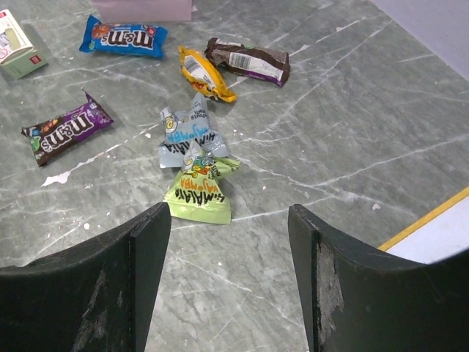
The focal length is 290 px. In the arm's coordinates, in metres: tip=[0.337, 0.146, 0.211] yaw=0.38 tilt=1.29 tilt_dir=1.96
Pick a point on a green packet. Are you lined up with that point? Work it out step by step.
Green packet: pixel (194, 197)
Where the gripper would land if lowered vertically: (240, 258)
Offset right in the image ≈ -0.056 m
Offset up in the image ≈ 0.070 m
Image right, in the arm's axes = (cos(yaw), sin(yaw)) = (cos(0.38), sin(0.38)) = (0.929, 0.371)
Image up, in the arm's axes = (-sin(yaw), cos(yaw)) = (-0.371, 0.929)
Move = offset right * image right + offset up * image up = -0.056 * (0.929, 0.371) + 0.070 * (-0.371, 0.929) = (-0.078, 0.044) m
New position = tip + move = (0.337, 0.146) + (-0.078, 0.044) = (0.259, 0.190) m
Distance to move = sqrt((-0.078)^2 + 0.044^2) = 0.090 m
Lined up (within 0.02 m)? 0.090 >= 0.02, so no
